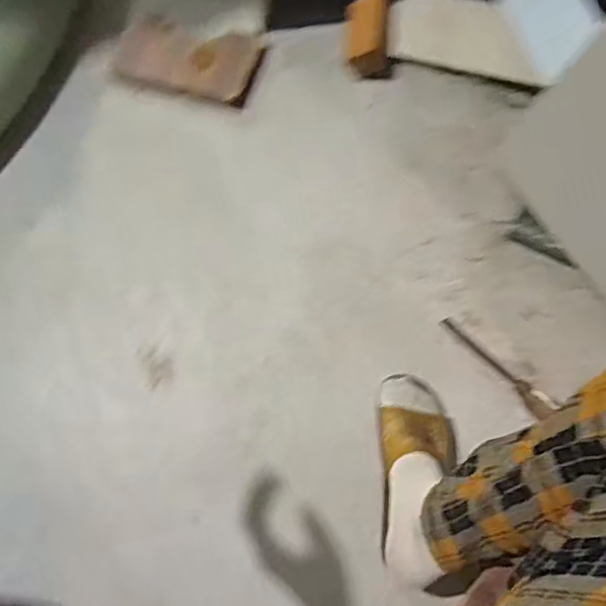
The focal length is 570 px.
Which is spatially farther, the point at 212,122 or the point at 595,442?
the point at 212,122

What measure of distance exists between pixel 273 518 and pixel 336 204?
420 millimetres

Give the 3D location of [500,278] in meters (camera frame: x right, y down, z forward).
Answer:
(0.254, -0.032, 0.736)

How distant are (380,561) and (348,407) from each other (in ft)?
0.590

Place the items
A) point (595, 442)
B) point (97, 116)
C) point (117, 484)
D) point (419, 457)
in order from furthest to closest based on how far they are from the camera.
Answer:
point (97, 116)
point (117, 484)
point (419, 457)
point (595, 442)

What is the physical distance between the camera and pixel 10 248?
2.596 ft

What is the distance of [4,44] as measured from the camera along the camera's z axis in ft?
2.674

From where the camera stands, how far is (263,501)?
697 mm

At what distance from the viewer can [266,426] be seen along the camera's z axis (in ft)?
2.370

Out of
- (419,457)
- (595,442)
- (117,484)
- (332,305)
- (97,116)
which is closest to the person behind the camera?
(595,442)

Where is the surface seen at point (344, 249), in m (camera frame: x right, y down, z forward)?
(0.056, -0.073, 0.786)

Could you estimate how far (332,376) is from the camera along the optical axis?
0.732 m

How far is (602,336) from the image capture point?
2.242 feet

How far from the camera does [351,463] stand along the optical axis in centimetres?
70.2

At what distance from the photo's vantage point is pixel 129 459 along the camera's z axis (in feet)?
2.305

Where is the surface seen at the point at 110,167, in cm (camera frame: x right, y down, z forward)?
(-27.5, -19.4, 82.6)

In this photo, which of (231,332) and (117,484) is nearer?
(117,484)

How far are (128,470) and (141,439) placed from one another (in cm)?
3.9

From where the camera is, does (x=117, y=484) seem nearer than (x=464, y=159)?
Yes

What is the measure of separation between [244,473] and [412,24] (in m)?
0.667

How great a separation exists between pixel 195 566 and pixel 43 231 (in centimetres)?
48.6

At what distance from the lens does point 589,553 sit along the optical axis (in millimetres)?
363

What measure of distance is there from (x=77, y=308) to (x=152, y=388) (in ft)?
0.498
